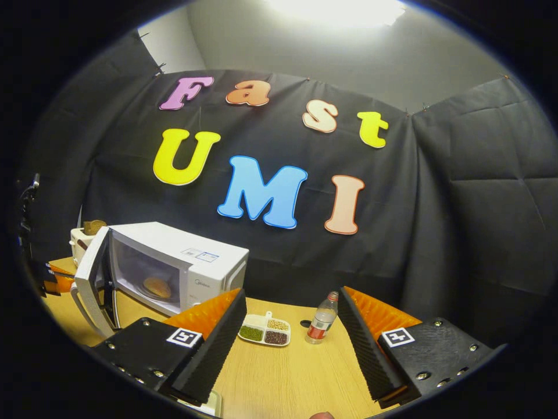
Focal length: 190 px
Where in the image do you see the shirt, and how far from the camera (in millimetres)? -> I'd need a view that shows the shirt, and this one doesn't.
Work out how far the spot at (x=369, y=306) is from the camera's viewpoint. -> Around 101 mm.
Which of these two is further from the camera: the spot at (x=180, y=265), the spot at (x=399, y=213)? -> The spot at (x=399, y=213).
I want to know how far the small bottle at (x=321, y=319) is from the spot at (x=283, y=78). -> Around 1322 mm.
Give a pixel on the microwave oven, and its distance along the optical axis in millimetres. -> (x=181, y=270), 361 mm
